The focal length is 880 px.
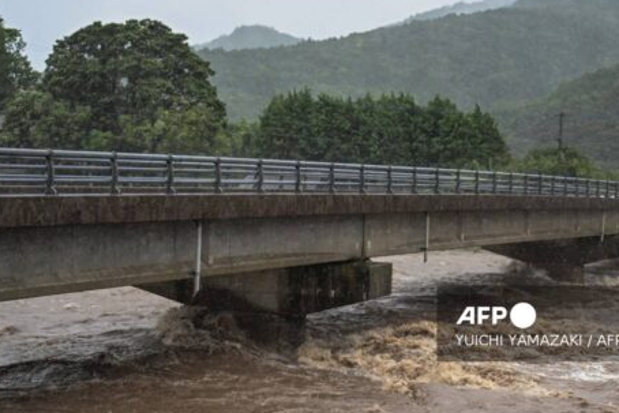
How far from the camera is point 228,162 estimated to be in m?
18.8

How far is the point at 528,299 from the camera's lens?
107ft

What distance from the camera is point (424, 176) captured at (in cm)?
2689

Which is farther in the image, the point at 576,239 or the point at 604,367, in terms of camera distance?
the point at 576,239

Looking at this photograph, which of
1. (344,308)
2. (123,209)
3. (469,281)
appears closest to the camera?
(123,209)

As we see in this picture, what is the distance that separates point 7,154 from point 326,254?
947cm

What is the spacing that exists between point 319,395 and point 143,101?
4834 cm

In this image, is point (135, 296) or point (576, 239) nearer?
point (135, 296)

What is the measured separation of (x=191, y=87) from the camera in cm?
6560

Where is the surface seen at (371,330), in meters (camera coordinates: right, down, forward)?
(1.66, 3.32, 23.37)

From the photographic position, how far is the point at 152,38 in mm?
65879

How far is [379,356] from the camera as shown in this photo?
20068 mm

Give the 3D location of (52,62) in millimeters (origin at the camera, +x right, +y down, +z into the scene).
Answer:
(-17850, -10045, 63638)

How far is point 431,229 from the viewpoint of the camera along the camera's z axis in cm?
2679

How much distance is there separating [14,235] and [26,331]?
868 cm

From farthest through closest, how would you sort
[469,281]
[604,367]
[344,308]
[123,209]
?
[469,281], [344,308], [604,367], [123,209]

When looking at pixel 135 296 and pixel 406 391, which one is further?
pixel 135 296

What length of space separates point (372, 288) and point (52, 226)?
975cm

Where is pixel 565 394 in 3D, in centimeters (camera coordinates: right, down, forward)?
(498, 367, 1666)

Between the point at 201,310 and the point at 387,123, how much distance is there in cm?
5835

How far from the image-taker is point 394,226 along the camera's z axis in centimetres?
2471

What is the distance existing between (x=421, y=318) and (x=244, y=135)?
157ft

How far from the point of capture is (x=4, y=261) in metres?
13.8
